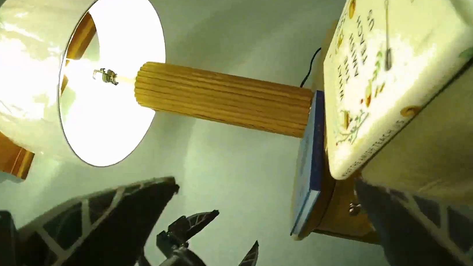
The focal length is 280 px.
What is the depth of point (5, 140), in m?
0.873
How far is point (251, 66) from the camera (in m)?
1.149
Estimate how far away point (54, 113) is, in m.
0.497
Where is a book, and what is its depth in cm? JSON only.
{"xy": [308, 180], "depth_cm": 38.5}
